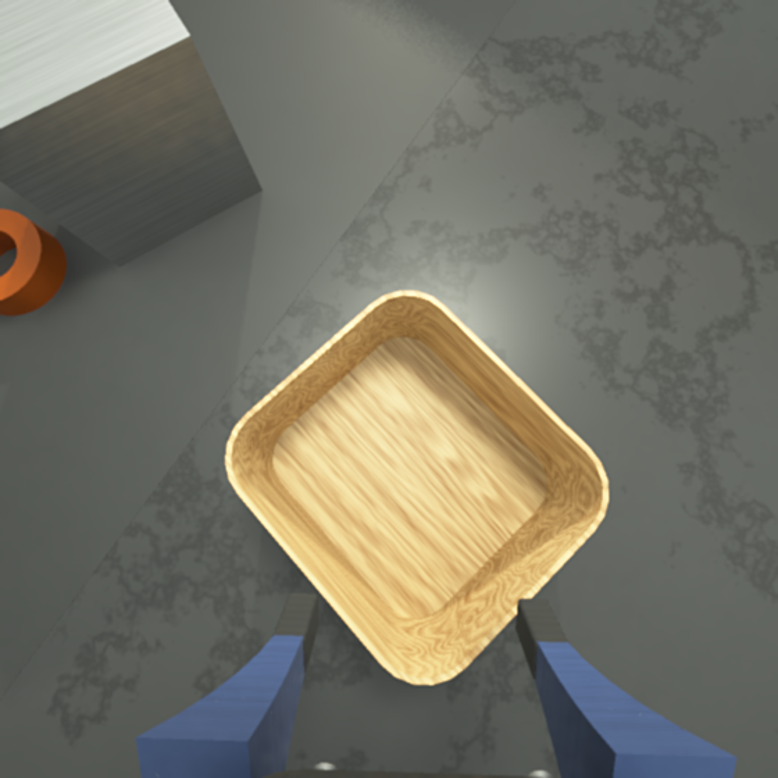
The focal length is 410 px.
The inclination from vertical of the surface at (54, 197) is 0°.
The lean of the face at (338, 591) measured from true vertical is 0°.
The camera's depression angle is 80°.
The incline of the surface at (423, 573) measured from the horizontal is 0°.
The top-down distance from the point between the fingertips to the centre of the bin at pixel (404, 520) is 42 mm.
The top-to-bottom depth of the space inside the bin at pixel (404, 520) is 61 mm.
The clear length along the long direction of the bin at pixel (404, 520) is 127 mm.
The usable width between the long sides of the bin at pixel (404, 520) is 114 mm.
